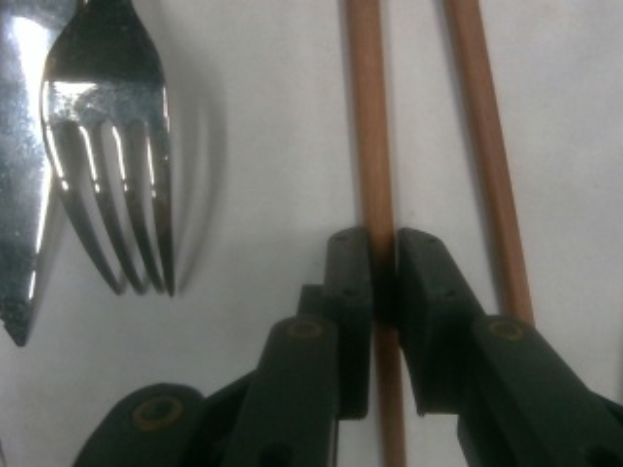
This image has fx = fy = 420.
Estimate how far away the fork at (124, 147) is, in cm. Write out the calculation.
Actual size ≈ 2.4 cm
Edge pixels: (46, 151), (167, 146)
Size in the image = √((167 - 46)² + (151 - 146)²) = 121 px
Distance = focal length × actual size / size in the image = 420 × 2.4 / 121 = 8.3 cm
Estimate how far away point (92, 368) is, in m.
0.109
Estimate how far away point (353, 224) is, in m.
0.102
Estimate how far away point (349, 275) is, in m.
0.076
